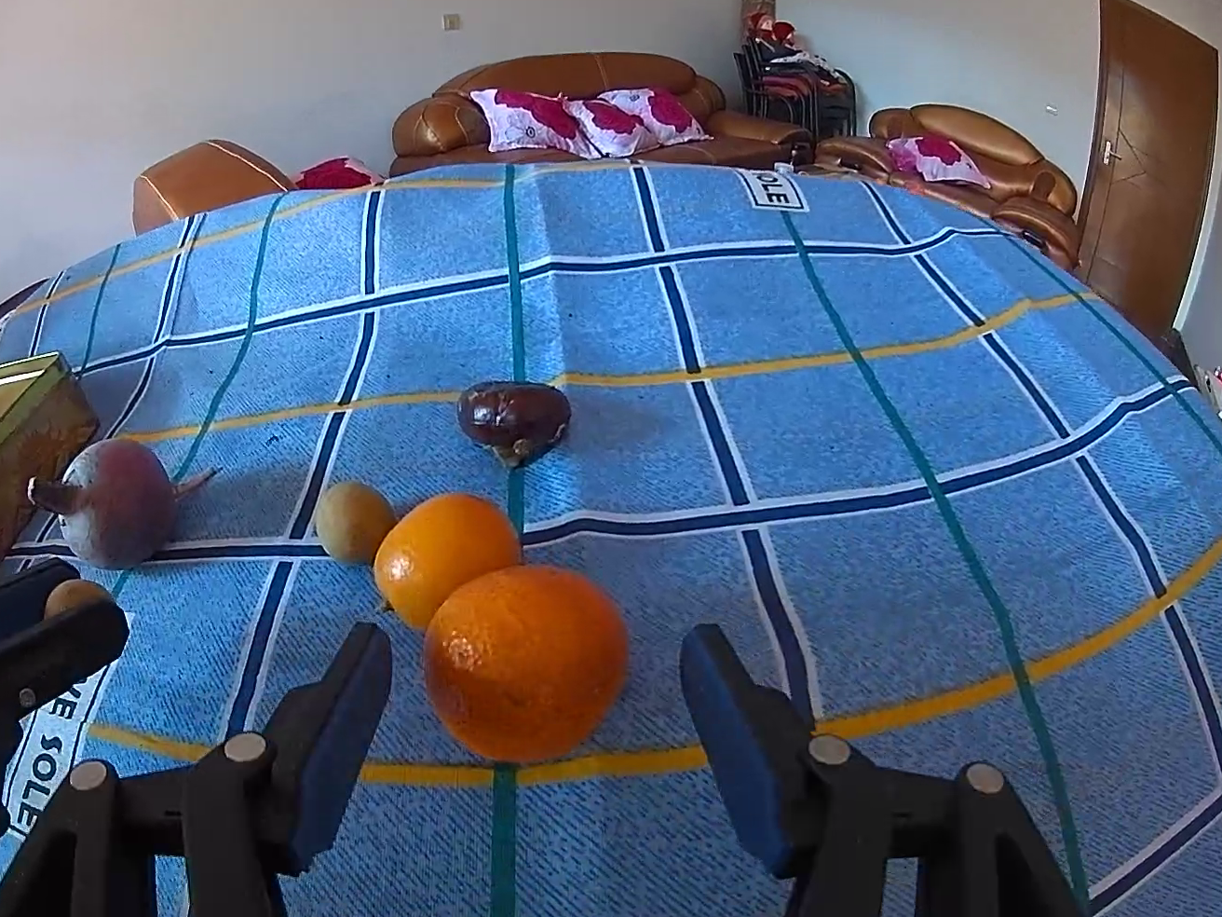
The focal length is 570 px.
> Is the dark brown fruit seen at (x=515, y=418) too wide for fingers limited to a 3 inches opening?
no
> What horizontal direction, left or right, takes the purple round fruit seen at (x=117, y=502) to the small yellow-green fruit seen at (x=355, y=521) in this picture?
right
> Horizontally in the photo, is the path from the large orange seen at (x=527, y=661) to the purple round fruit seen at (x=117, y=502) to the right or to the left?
left
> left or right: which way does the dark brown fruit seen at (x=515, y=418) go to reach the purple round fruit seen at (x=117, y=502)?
left
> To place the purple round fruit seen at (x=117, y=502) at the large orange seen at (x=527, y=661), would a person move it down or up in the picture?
down
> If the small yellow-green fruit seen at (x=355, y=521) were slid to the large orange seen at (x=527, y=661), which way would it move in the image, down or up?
down
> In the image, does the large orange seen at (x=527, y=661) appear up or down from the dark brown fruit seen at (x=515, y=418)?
down
